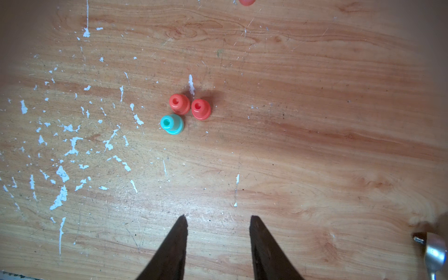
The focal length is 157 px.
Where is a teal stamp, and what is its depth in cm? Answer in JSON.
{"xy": [171, 124], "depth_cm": 19.1}
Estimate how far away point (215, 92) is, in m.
0.224
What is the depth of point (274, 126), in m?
0.220
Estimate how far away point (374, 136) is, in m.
0.215
